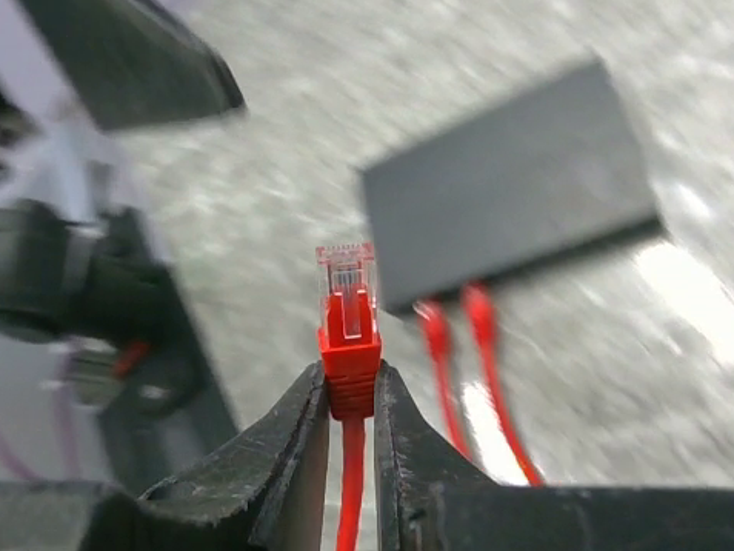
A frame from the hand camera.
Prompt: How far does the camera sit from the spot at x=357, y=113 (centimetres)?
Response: 44.4

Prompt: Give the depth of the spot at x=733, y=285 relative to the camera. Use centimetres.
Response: 28.9

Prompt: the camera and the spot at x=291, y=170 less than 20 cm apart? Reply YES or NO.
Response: NO.

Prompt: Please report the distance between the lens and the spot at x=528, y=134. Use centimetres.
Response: 34.0

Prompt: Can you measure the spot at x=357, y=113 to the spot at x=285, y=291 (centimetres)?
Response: 13.9

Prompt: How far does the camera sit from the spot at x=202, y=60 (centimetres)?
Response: 13.1

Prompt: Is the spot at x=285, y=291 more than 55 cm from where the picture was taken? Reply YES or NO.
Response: NO.

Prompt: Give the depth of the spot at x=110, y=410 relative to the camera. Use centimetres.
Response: 49.5

